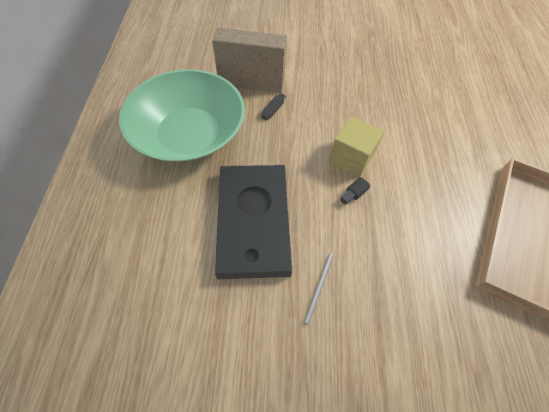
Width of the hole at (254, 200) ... 3cm
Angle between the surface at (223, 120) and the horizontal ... 40 degrees
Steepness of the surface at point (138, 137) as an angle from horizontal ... 47 degrees
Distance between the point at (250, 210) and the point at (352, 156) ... 11cm
